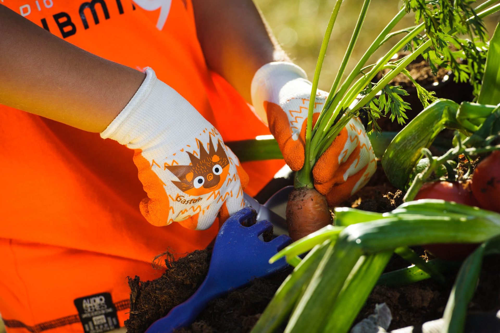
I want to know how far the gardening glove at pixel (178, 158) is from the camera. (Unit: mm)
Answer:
Around 486 millimeters
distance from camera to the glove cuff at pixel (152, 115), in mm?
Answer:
Around 481 millimeters
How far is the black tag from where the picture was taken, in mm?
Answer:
Around 553 millimeters
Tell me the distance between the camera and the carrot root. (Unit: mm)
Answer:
Around 514 millimeters
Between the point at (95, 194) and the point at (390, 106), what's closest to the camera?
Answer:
The point at (390, 106)
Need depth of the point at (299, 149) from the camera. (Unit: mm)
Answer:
Around 517 millimeters
